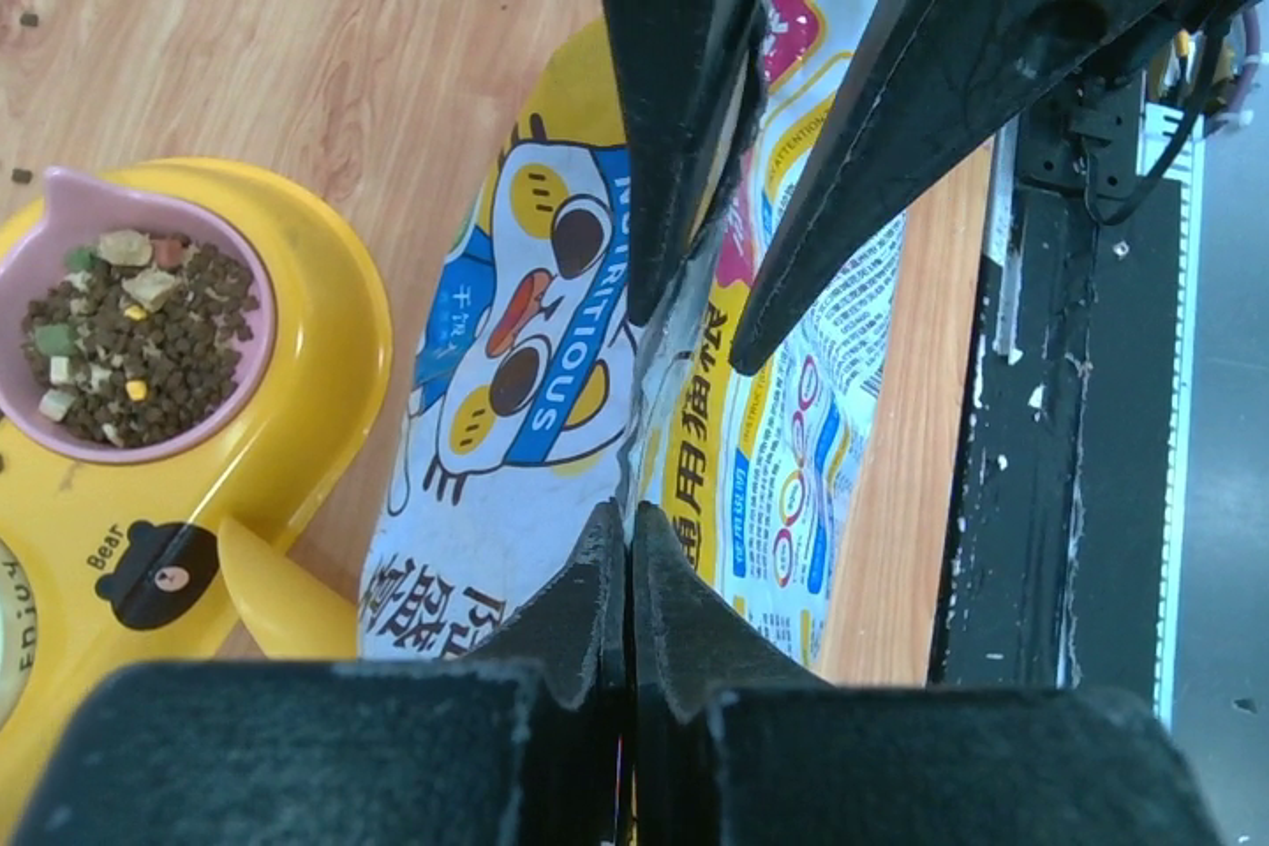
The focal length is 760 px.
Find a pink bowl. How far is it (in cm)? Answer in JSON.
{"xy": [92, 207], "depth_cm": 35.0}
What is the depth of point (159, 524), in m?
0.336
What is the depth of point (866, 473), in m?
0.413
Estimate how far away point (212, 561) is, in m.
0.351
